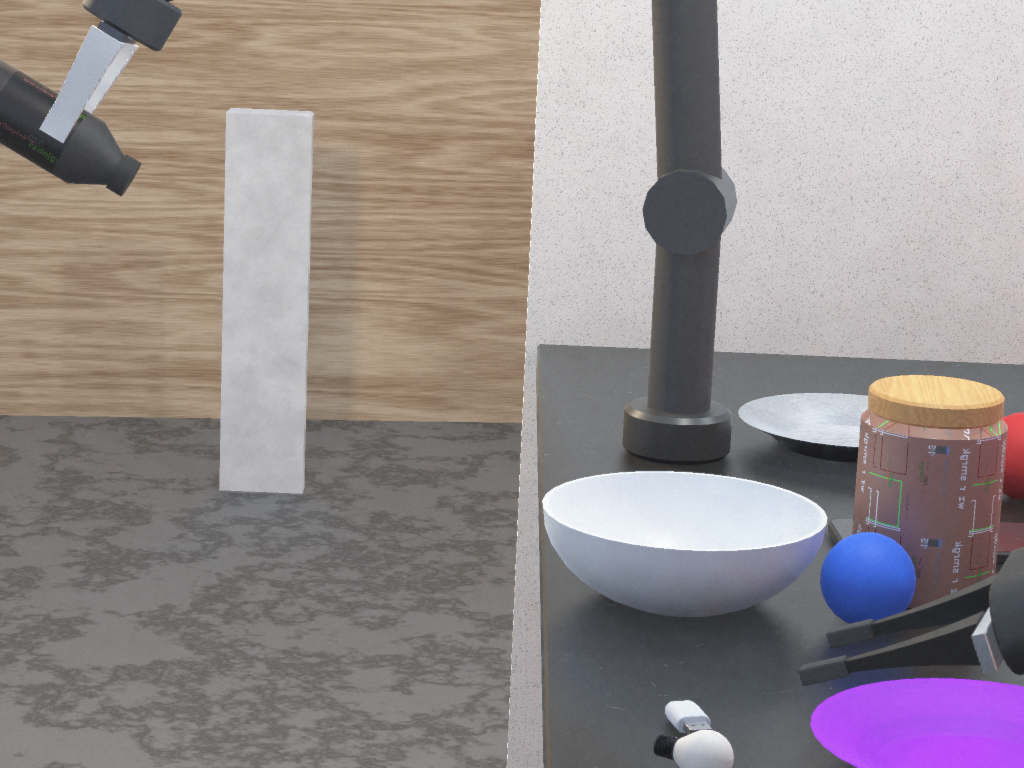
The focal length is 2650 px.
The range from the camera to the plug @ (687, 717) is 4.6 ft.
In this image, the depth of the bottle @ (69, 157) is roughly 6.5 ft.
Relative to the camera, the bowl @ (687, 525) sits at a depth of 5.6 ft.
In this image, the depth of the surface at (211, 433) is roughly 15.1 ft.
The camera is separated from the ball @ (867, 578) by 5.1 ft.
